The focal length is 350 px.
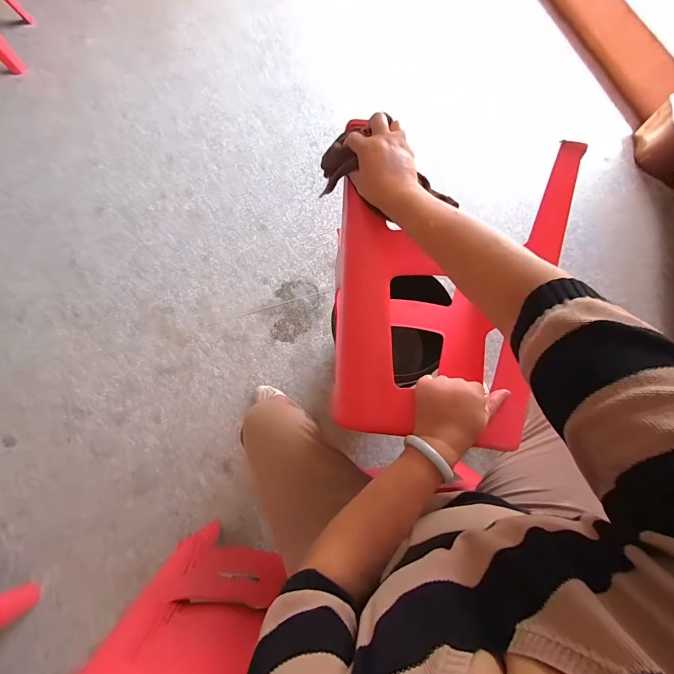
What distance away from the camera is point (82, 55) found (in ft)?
4.974

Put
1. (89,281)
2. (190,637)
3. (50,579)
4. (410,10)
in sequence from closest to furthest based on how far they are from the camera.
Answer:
(190,637) < (50,579) < (89,281) < (410,10)

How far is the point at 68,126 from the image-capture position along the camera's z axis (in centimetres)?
143.5

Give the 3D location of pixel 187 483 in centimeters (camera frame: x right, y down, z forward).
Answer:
(-44.9, 44.0, 104.1)

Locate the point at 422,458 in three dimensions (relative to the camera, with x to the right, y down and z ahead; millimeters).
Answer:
(104, 149, 422)

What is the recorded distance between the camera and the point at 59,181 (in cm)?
137.6

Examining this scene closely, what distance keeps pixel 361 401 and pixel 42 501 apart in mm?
1136

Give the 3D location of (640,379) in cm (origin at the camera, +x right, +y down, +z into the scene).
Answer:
(19.7, 2.7, 22.3)

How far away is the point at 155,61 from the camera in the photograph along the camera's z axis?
153.0 centimetres

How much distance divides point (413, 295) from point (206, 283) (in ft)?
2.452

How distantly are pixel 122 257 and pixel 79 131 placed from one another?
652 mm

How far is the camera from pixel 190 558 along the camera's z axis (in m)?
0.748

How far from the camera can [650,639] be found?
17.5 centimetres

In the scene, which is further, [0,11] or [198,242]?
[0,11]

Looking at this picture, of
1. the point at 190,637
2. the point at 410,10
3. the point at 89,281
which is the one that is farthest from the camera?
the point at 410,10

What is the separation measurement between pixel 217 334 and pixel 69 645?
0.936 m

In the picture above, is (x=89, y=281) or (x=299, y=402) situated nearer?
(x=299, y=402)

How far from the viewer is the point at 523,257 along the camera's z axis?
0.321m

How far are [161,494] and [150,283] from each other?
711 millimetres

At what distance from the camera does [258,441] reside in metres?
0.584

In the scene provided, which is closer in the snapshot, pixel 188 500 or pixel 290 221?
pixel 188 500

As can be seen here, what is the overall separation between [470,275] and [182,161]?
1412mm

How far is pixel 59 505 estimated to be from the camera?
1.030 metres
